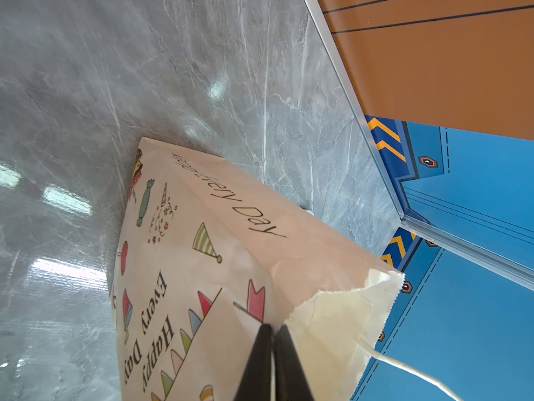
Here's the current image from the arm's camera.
Question: The paper bag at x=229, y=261: how far above or below the gripper axis, as the wrist camera sees it?
Answer: Up: 0.015 metres.

Question: how far do the fingers have to go forward to get to the paper bag
Answer: ~0.024 metres.

Question: Is the gripper to the left of the paper bag in the image? Yes or no?
Answer: No.

